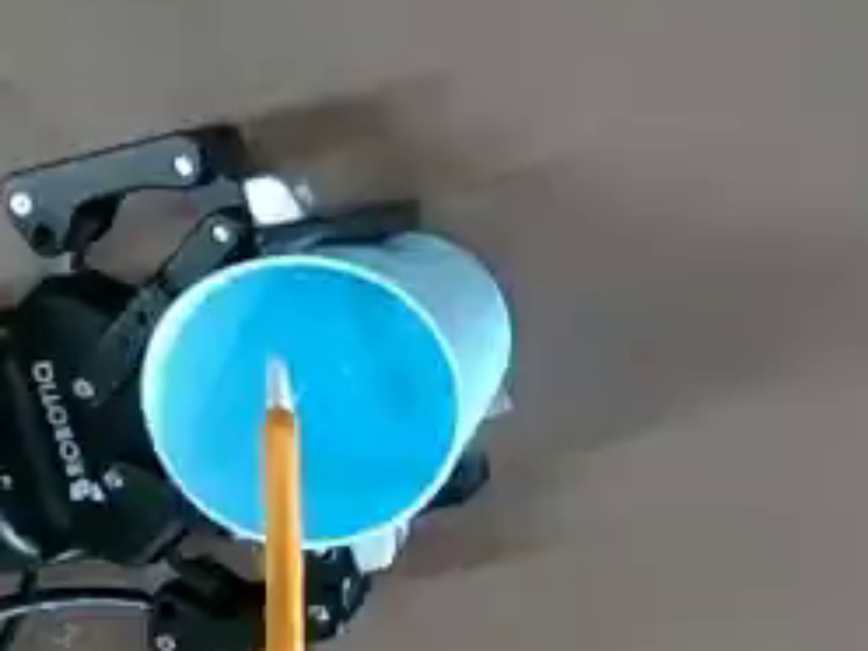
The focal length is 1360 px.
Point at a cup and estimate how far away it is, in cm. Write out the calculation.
Position in the image: (393, 334)
Edge pixels: (308, 253), (354, 540)
Size in pixels = sqrt((354 - 308)^2 + (540 - 253)^2) = 291 px
Real size ≈ 6.6 cm
Distance from the camera = focal length * real size / size in pixels = 1360 * 6.6 / 291 = 30.8 cm
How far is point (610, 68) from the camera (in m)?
0.352
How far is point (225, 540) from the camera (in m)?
0.387
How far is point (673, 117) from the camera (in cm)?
35.0
